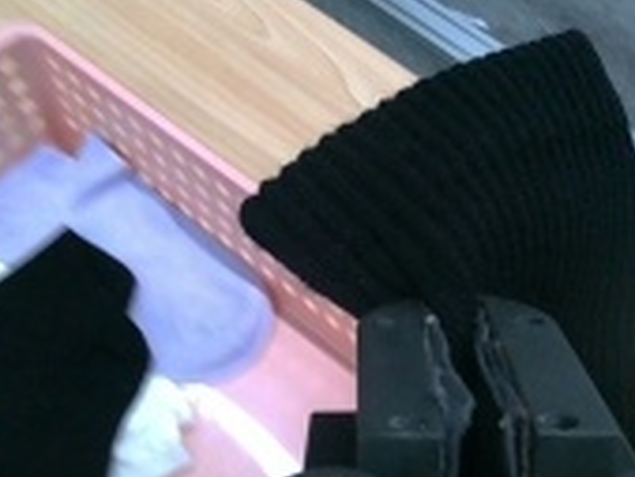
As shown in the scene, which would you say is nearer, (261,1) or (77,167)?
(77,167)

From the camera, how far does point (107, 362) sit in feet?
1.383

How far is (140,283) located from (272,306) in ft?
0.237

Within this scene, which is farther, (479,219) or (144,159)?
(144,159)

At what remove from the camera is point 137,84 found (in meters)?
0.533

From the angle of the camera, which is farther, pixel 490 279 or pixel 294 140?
pixel 294 140

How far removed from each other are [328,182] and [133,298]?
0.334 m

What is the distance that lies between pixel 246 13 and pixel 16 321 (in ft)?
0.855

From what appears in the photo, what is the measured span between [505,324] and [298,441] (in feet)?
1.076

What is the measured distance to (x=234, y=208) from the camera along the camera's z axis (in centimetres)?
41.9

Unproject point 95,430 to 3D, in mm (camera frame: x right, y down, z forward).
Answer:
(-109, 95, 405)

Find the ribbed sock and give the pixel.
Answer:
(486, 167)

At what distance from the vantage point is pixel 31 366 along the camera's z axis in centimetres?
41.2

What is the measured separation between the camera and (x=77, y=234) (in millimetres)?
459

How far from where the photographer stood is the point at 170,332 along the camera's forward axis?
0.441 m

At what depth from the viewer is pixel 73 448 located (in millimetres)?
397

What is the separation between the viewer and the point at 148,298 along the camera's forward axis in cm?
44.8

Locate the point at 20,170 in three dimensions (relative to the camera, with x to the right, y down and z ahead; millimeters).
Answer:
(-169, -37, 489)
